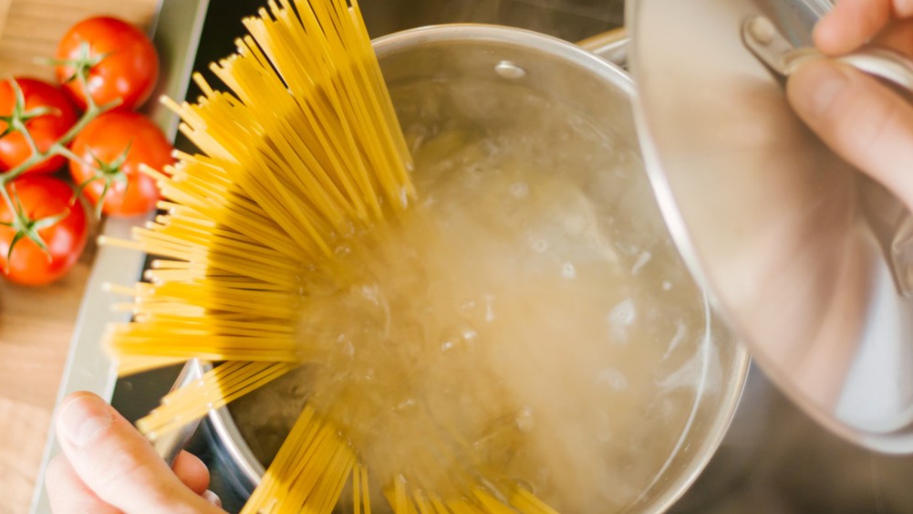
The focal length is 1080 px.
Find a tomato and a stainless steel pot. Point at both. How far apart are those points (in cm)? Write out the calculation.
Tomato: pixel (33, 223), depth: about 44.6 cm
Stainless steel pot: pixel (614, 120), depth: about 42.6 cm
Gap across the image: about 23.9 cm
Depth gap = 44.6 - 42.6 = 2.0 cm
Straight-line distance = sqrt(gap across the image^2 + depth gap^2) = sqrt(23.9^2 + 2.0^2) = 24.0 cm
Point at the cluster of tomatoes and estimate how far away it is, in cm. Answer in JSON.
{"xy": [37, 181], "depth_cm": 46.6}
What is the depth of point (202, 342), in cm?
35.4
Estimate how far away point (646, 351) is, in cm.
43.4
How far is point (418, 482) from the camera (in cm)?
40.2
